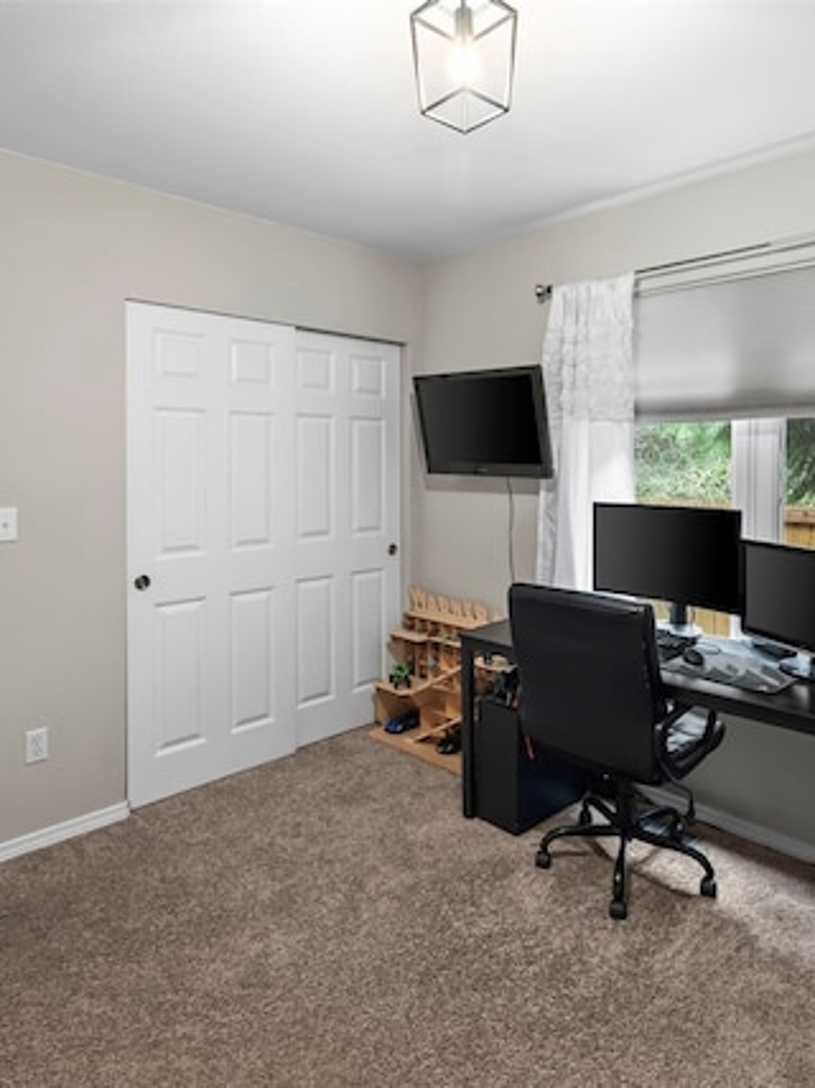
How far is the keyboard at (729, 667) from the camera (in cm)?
243.2
